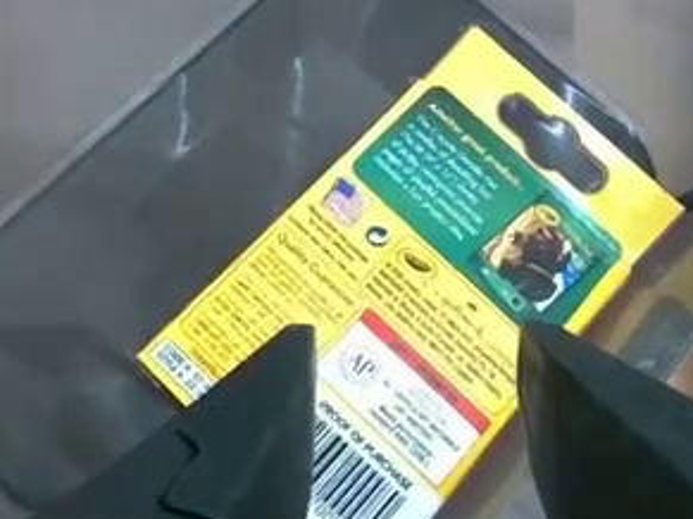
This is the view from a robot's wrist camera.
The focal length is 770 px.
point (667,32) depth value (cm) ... 18.3
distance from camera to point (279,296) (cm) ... 17.6
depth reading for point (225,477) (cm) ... 6.6
